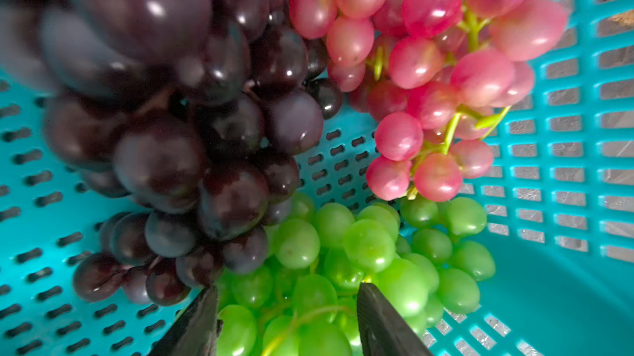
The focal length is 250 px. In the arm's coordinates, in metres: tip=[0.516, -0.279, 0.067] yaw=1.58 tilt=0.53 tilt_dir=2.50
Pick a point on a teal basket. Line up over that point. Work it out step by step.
Teal basket: pixel (553, 331)
Spot straight below the gripper: (289, 302)
Error right in the picture ≈ 0.109 m
Error up in the picture ≈ -0.018 m
Picture right, in the arm's axes = (cos(yaw), sin(yaw)) = (cos(1.58), sin(1.58)) = (-0.009, 1.000)
Picture up, in the arm's axes = (-sin(yaw), cos(yaw)) = (-1.000, -0.009)
Move = error right · picture right + error up · picture up = 0.109 · (-0.009, 1.000) + (-0.018) · (-1.000, -0.009) = (0.017, 0.109) m
New position = tip + move = (0.516, -0.279) + (0.017, 0.109) = (0.533, -0.170) m
Distance to move = √(0.017² + 0.109²) = 0.110 m
Lined up already (within 0.02 m)? 0.110 ≥ 0.02, so no
